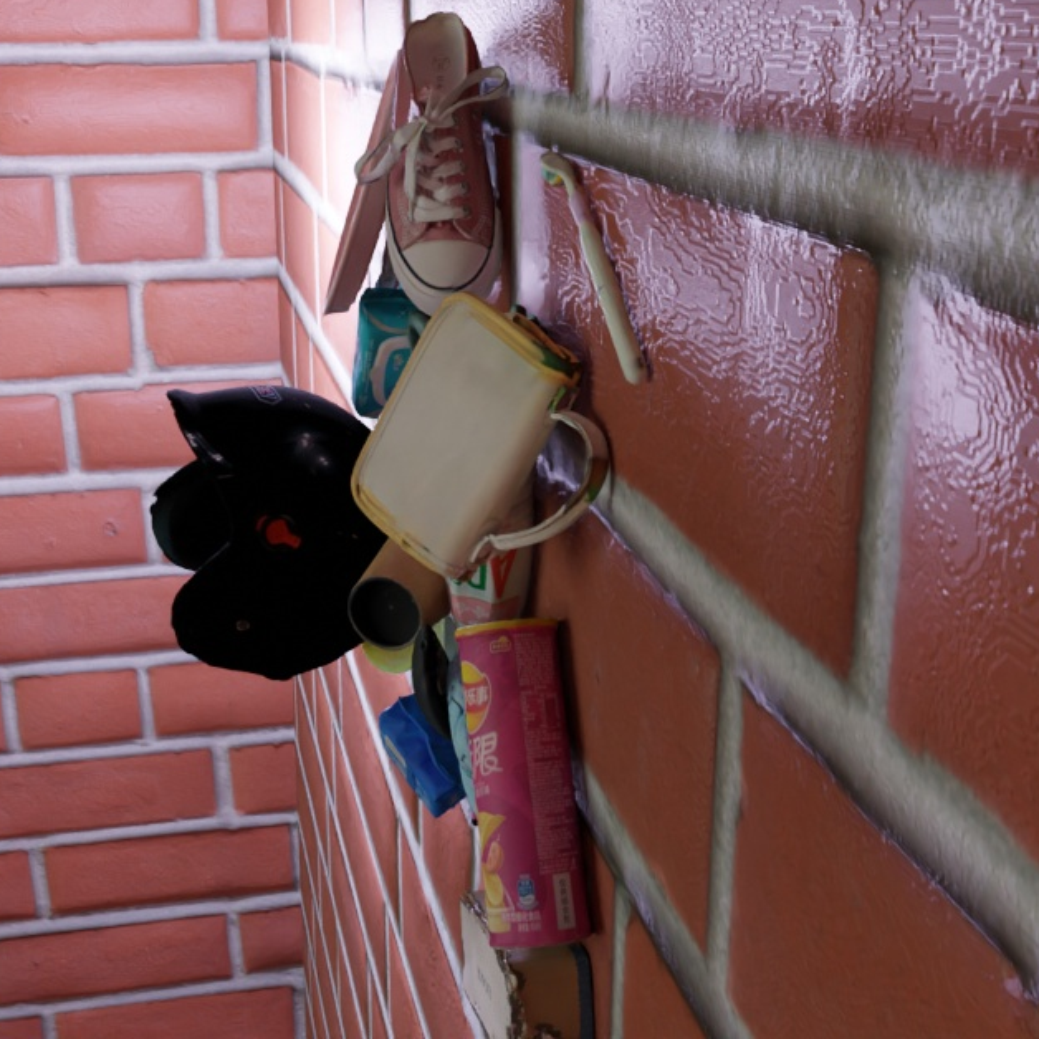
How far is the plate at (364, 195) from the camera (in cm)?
127.2
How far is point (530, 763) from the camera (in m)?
0.98
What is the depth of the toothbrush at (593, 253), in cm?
87.5
